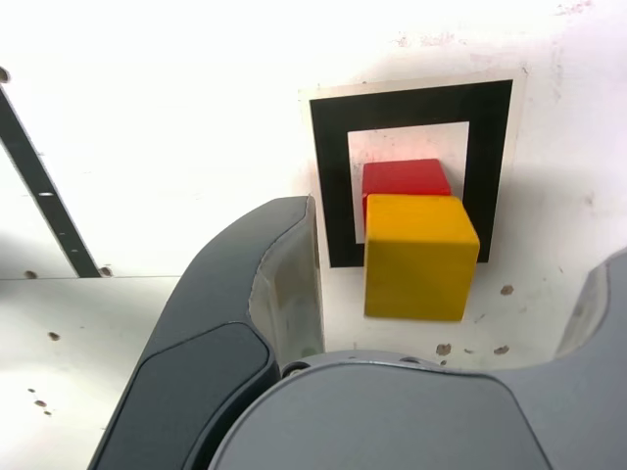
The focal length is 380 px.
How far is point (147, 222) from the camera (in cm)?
24.9
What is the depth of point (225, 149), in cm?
21.5
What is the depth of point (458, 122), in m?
0.19
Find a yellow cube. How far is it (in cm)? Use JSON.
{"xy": [421, 237], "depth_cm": 14.3}
